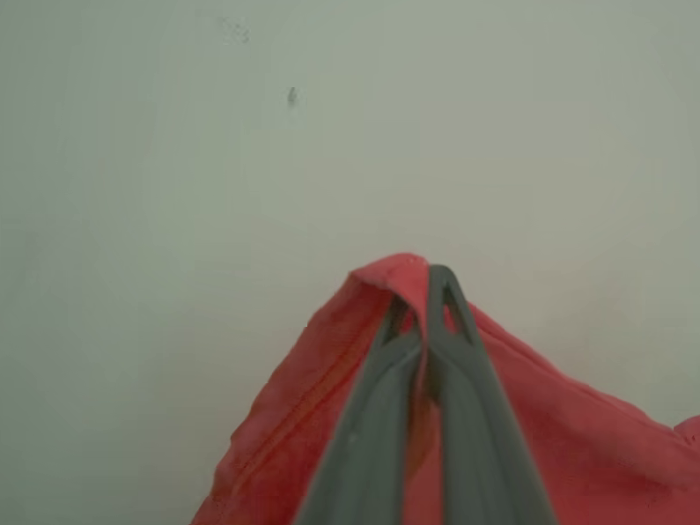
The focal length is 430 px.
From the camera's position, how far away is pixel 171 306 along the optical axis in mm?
245

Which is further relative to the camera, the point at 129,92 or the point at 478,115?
the point at 478,115

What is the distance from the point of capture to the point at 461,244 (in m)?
0.292

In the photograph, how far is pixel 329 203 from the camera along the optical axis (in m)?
0.253

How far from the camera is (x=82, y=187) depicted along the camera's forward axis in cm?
21.4

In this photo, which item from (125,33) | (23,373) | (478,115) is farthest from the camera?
(478,115)

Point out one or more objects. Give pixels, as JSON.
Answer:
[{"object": "garment", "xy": [579, 470]}]

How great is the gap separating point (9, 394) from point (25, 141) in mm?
126

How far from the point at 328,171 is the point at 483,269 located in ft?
0.482

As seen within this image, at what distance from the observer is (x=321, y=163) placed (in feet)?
0.801

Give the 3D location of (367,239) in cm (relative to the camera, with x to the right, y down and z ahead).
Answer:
(1.2, -1.4, 26.8)

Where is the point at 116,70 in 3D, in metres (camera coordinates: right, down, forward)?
(-0.102, -0.085, 0.204)

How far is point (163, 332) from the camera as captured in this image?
0.248 meters

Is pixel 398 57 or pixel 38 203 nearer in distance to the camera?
pixel 38 203

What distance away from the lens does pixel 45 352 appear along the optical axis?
23.3 cm

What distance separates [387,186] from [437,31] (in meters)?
0.092

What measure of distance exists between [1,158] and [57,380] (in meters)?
0.111

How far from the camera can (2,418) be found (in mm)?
236
